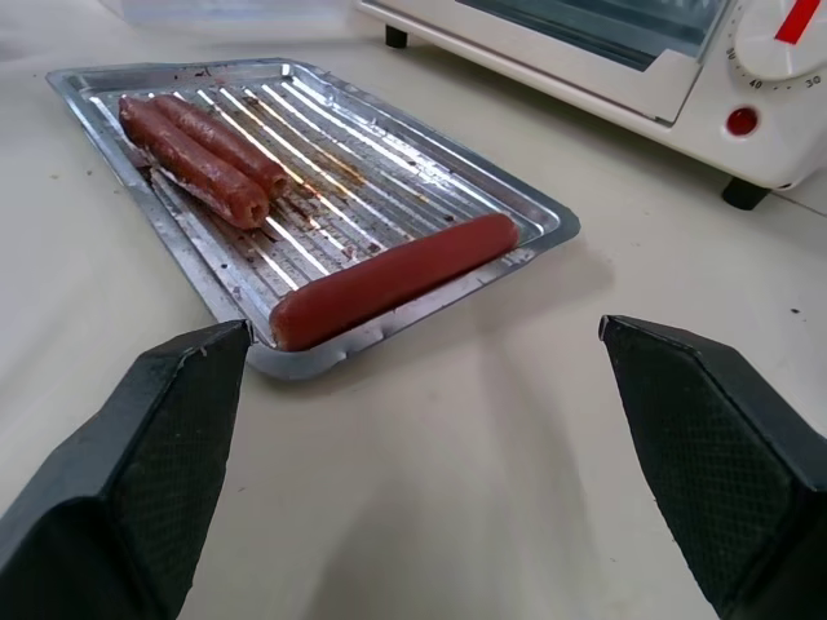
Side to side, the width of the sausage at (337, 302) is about 1.6 cm.
